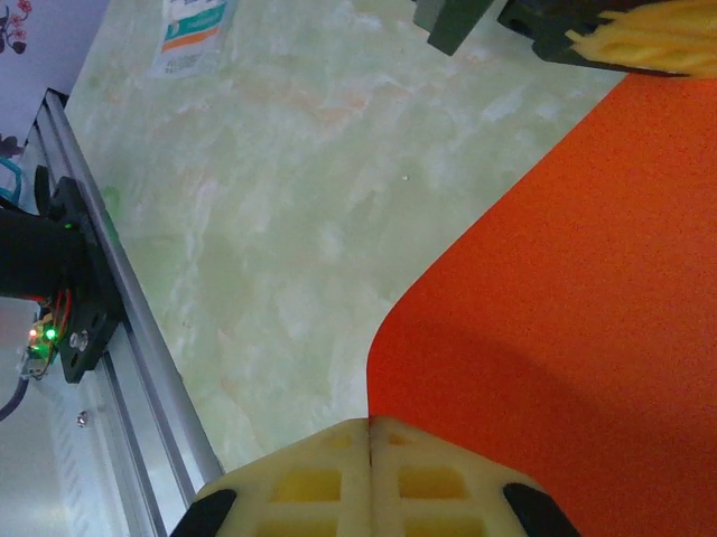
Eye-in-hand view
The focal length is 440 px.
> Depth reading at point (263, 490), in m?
About 0.064 meters
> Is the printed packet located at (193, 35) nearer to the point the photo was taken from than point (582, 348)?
No
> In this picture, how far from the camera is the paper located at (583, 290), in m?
About 0.110 meters
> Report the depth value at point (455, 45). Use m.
About 0.114 meters
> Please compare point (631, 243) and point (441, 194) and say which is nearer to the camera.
Point (631, 243)
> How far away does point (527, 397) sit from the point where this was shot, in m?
About 0.115 meters
